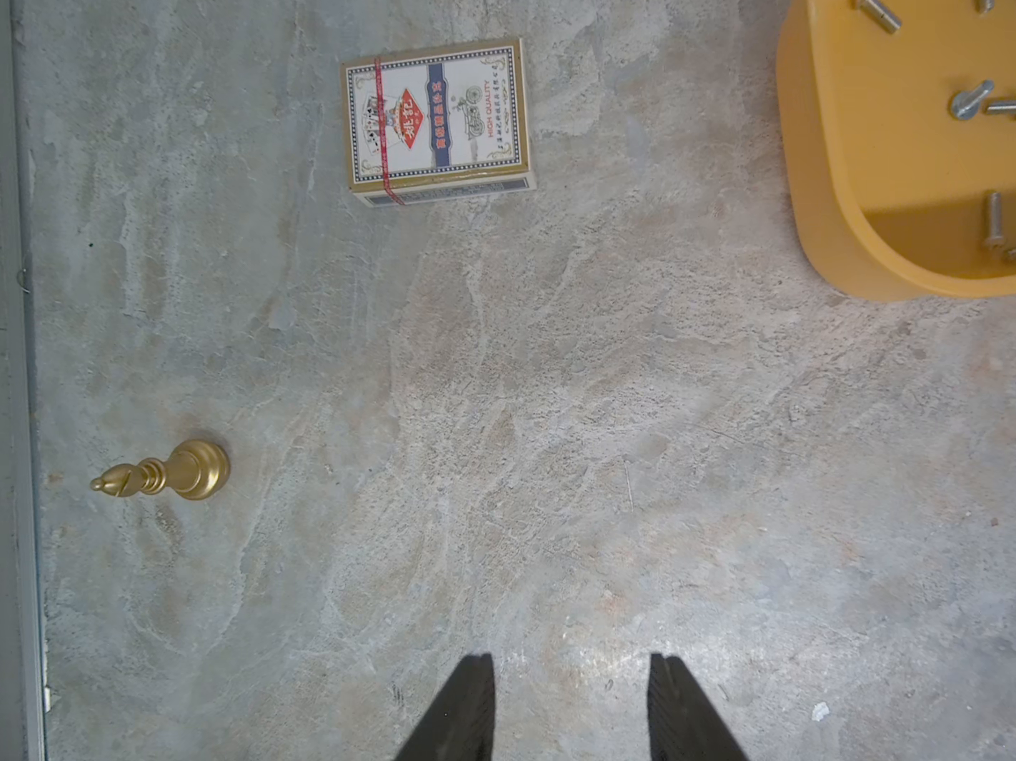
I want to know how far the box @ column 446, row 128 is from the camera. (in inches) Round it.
9
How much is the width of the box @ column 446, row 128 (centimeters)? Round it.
9
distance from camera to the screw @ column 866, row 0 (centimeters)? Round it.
22
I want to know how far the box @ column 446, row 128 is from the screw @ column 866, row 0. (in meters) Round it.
0.20
